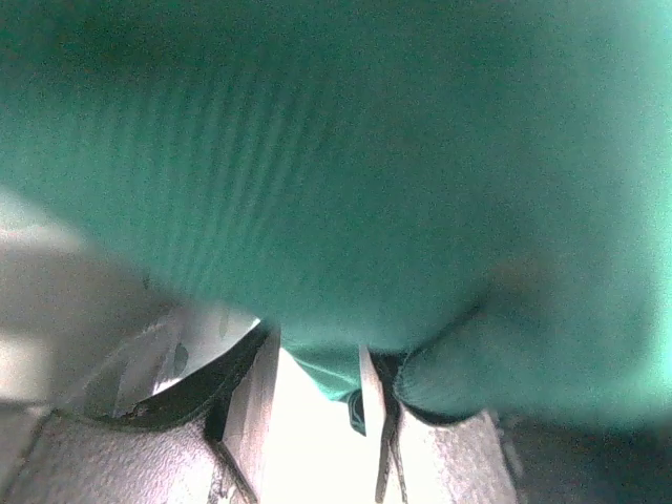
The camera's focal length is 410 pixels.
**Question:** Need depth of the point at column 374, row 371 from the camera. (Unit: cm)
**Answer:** It's about 9.7cm away.

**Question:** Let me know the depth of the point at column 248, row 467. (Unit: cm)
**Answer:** I'd estimate 9.1cm.

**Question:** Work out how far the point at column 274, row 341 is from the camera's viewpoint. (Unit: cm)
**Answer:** Its depth is about 12.5cm.

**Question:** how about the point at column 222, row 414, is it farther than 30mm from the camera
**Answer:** Yes

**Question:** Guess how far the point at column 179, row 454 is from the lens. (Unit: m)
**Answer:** The point at column 179, row 454 sits about 0.051m away.

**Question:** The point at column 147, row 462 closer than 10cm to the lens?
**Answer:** Yes

